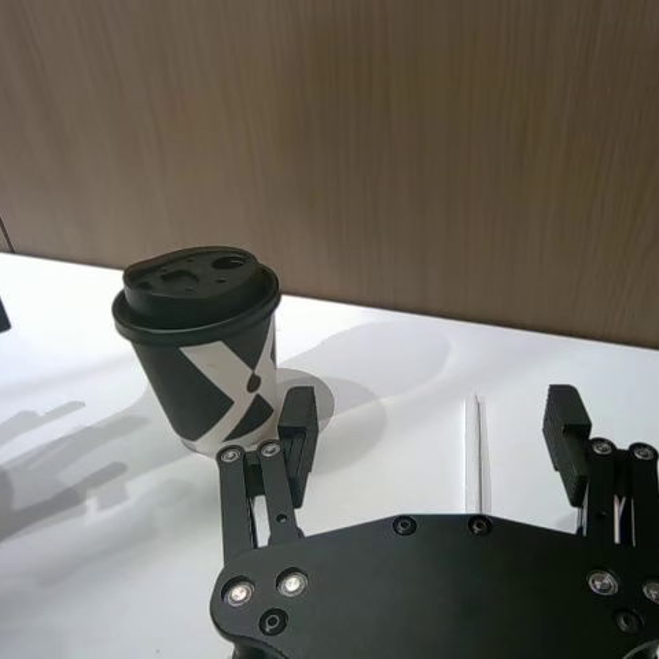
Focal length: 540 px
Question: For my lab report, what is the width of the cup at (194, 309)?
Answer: 74 mm

